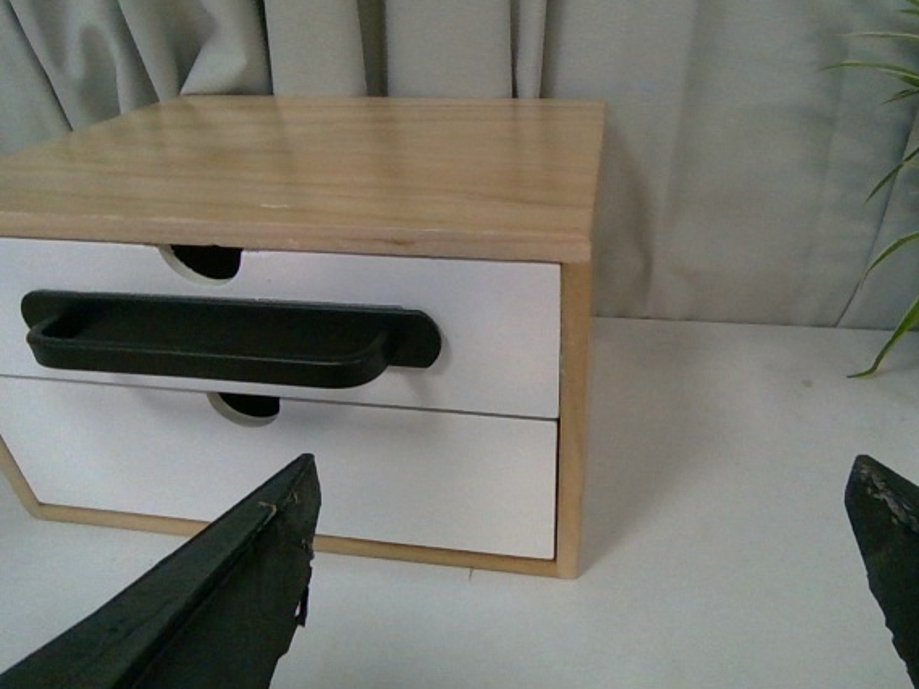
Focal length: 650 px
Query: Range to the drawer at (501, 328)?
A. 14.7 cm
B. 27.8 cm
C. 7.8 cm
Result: B.
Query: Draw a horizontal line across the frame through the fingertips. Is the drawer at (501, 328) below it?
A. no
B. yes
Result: A.
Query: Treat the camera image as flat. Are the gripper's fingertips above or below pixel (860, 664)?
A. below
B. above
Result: B.
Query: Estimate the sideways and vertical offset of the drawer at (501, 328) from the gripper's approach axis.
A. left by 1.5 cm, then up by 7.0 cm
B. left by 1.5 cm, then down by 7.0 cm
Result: B.
